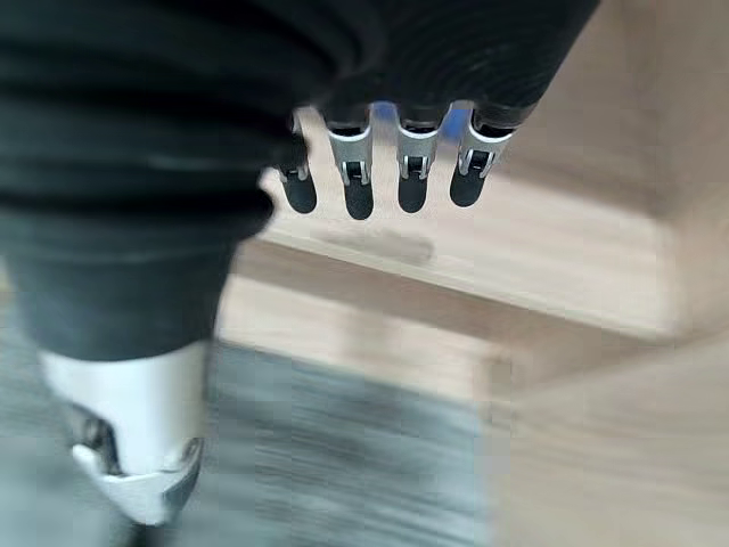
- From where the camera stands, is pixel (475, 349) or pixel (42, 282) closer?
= pixel (42, 282)
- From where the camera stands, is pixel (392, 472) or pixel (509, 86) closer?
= pixel (509, 86)
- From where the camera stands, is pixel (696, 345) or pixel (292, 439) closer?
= pixel (696, 345)
